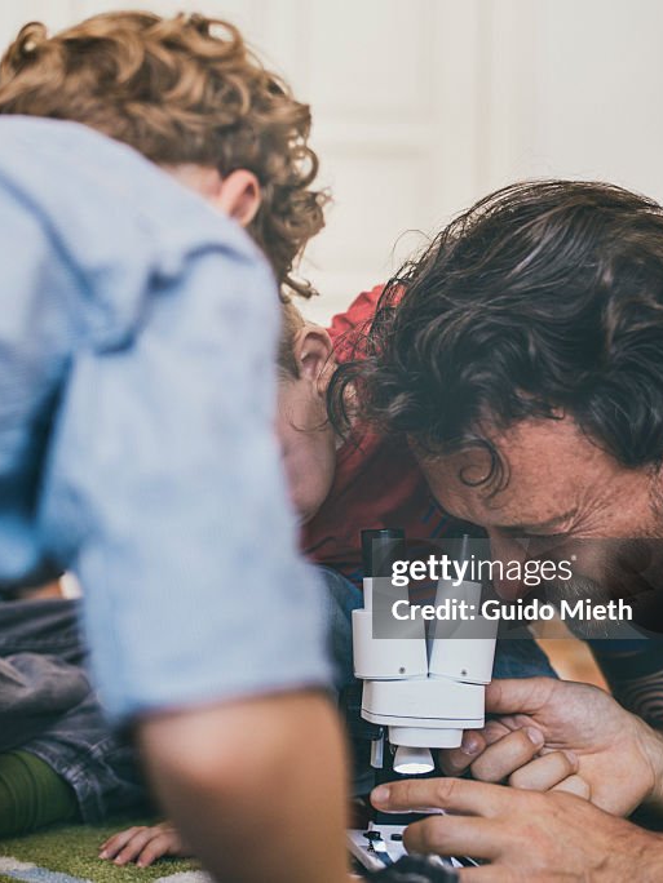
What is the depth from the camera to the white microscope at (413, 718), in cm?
71.6
